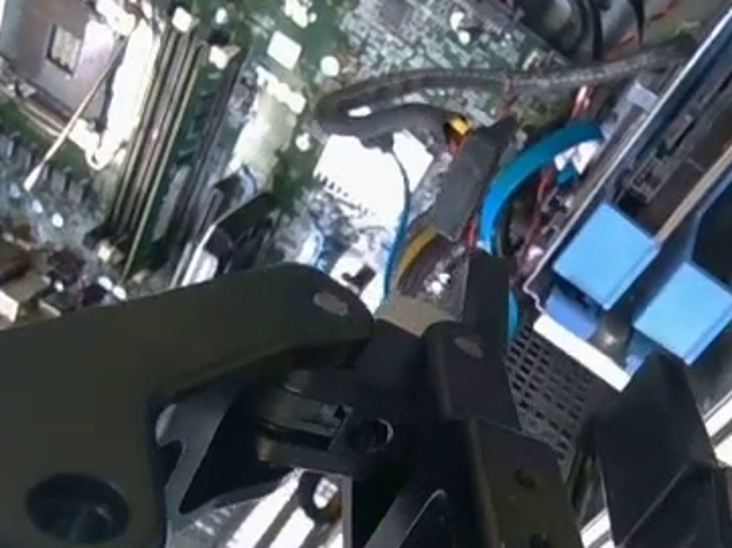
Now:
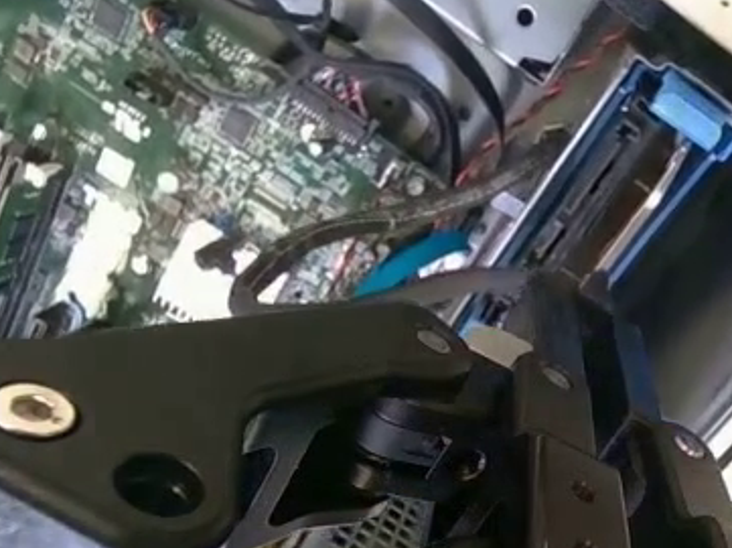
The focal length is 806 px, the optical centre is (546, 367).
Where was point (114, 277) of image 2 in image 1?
[280, 152]
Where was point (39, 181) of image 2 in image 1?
[222, 63]
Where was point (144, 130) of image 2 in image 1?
[311, 16]
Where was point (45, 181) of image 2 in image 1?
[226, 63]
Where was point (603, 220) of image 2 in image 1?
[729, 115]
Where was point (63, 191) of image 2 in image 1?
[239, 72]
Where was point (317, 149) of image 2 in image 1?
[465, 37]
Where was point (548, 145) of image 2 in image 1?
[685, 41]
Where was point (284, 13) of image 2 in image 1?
out of view
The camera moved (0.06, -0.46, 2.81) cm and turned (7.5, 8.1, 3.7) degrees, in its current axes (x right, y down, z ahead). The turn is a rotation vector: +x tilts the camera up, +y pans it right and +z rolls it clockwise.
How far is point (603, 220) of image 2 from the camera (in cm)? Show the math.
Same point in image 1: (729, 115)
Lens distortion: small
With the camera's turn undone = (729, 115) rotated by (-7.5, -8.1, -3.7) degrees = (596, 224)
Disparity in x = 596 − 603 = -7 px, too small to triangulate
Depth by eye ≈ 19.2 cm
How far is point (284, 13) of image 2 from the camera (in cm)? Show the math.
Same point in image 1: out of view, so can't triangulate
Depth by eye ≈ 30.7 cm
